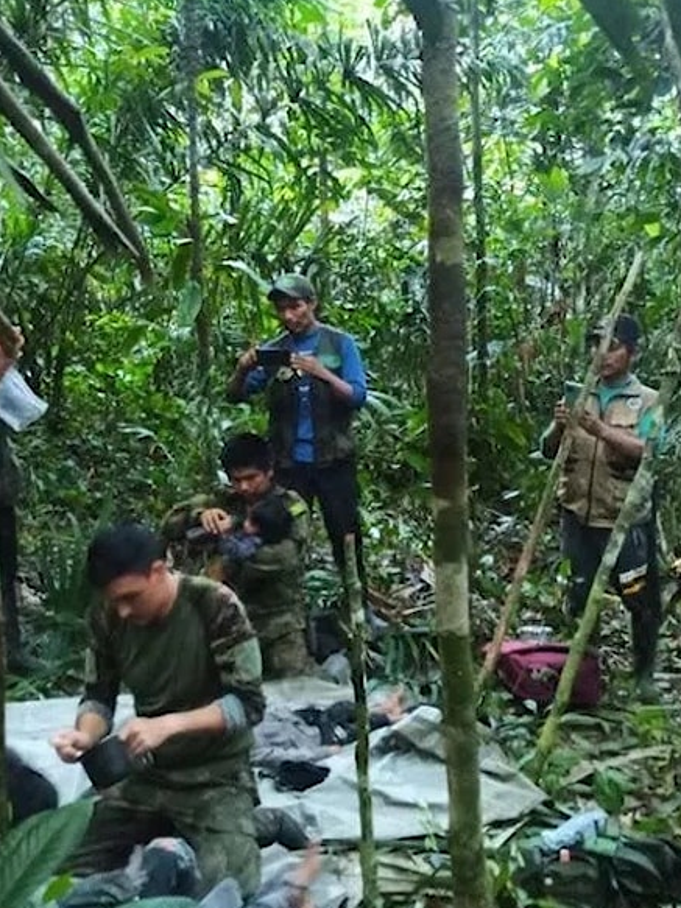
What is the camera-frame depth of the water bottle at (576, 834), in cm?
300.8
